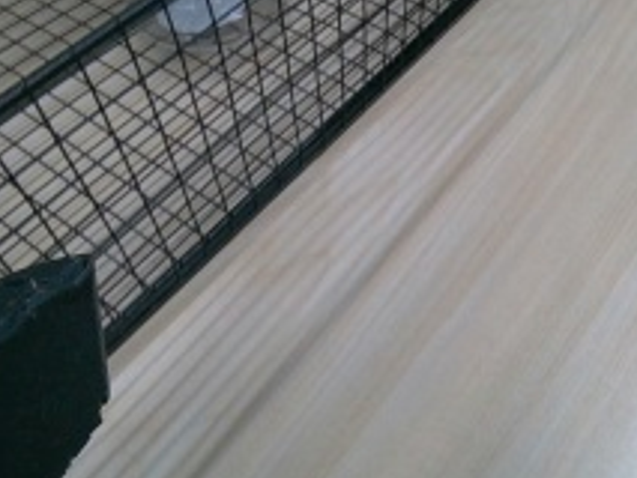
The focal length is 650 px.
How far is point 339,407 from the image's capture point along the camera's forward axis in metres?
0.207

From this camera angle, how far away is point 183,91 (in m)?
0.267

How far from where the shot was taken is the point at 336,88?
11.10 inches

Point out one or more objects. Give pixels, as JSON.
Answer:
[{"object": "basket", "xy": [28, 112]}]

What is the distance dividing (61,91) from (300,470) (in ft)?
0.638

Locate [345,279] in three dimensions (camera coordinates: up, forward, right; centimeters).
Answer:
(-1.4, 23.2, 1.0)

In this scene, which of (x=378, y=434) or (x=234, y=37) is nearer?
(x=378, y=434)

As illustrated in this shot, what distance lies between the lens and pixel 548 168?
25.4 centimetres

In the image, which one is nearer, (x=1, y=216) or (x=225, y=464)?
(x=225, y=464)

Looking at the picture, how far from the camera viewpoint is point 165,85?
0.288 meters

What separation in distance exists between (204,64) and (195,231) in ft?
0.292

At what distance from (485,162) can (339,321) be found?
3.59 inches

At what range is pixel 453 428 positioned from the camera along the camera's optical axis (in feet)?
0.658

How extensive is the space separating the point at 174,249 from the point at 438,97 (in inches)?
5.09

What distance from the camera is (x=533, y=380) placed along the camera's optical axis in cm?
20.7

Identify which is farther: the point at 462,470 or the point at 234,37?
the point at 234,37

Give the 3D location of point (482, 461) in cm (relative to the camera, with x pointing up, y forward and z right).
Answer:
(-6.8, 19.4, 5.0)

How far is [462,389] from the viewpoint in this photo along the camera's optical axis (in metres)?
0.207
